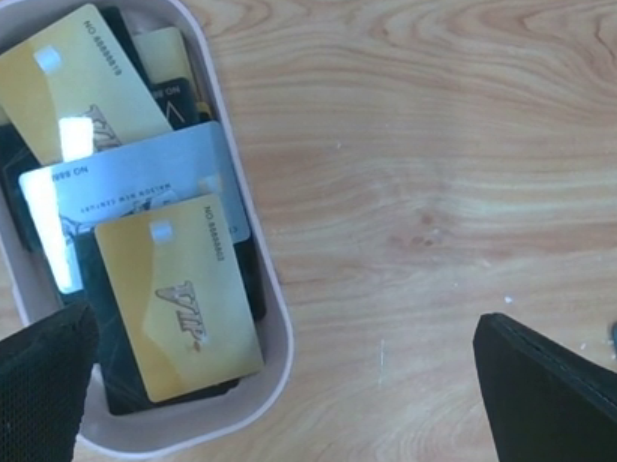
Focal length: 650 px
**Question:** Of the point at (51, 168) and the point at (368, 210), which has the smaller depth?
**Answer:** The point at (51, 168)

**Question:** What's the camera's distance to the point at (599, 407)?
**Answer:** 9.1 centimeters

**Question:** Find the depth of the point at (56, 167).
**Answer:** 26.2 centimeters

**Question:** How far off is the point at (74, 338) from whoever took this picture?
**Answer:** 13.0 centimeters

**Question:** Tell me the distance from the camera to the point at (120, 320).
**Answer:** 27.8 centimeters

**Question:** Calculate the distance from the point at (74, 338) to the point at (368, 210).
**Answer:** 20.2 centimeters

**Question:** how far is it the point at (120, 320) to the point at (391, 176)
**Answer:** 14.2 centimeters

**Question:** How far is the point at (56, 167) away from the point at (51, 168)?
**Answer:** 0.2 centimeters

